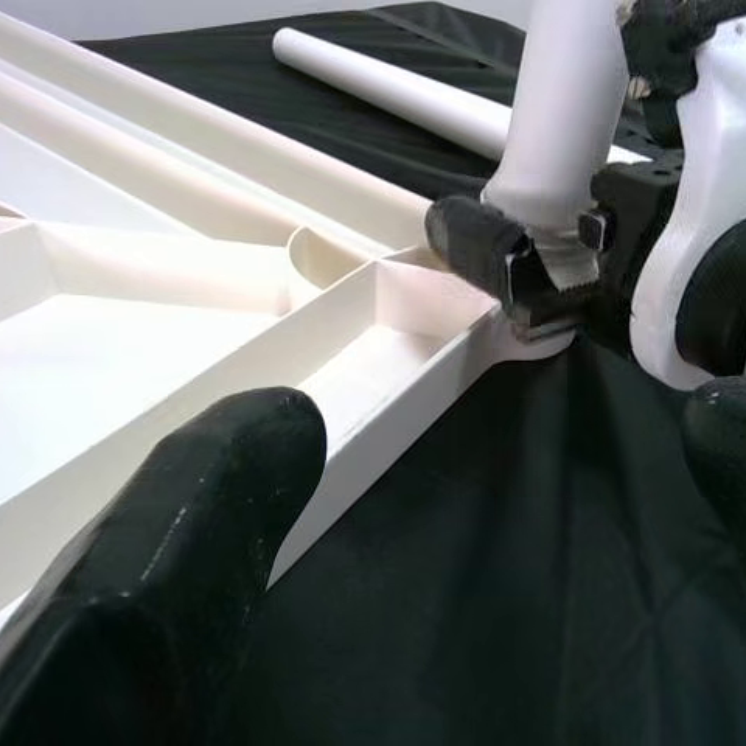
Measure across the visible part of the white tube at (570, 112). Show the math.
Actual size ≈ 4.3 cm
Edges: (514, 97), (616, 125)
Size in the image = √((616 − 514)² + (125 − 97)²) = 106 px
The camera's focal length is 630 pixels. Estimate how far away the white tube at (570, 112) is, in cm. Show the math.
Depth = focal length × actual size ÷ size in the image = 630 × 4.3 ÷ 106 = 25.6 cm
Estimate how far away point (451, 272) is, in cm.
25.7
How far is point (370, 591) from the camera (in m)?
0.194
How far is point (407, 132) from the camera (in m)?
0.475
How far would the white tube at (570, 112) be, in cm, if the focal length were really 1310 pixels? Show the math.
Depth = focal length × actual size ÷ size in the image = 1310 × 4.3 ÷ 106 = 53.1 cm
